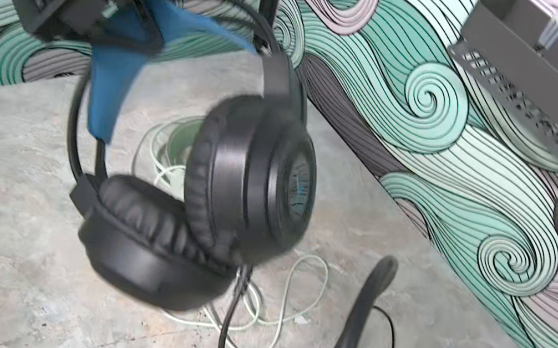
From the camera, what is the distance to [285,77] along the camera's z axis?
0.834 feet

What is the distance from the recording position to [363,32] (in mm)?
732

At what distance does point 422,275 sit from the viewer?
0.639 meters

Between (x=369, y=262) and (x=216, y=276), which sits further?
(x=369, y=262)

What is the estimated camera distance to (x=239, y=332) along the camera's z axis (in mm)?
509

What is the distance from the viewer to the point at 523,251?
1.868 feet

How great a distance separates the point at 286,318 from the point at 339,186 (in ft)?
0.918

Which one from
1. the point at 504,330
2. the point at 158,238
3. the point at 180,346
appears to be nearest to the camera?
the point at 158,238

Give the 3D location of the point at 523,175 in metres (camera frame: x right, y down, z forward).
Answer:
(0.385, 0.003, 0.544)

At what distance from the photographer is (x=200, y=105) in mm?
767

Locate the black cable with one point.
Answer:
(355, 312)

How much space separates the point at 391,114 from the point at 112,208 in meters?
0.606

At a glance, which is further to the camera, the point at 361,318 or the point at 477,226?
the point at 477,226

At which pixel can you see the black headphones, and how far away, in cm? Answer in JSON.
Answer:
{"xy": [223, 198], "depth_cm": 20.7}

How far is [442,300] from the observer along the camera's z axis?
24.17 inches

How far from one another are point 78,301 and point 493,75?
555mm

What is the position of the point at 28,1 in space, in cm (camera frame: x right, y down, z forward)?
(-14.8, -9.5, 25.5)

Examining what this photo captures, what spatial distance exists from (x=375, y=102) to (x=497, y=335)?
46.5 cm

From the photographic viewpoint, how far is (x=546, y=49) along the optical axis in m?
0.444
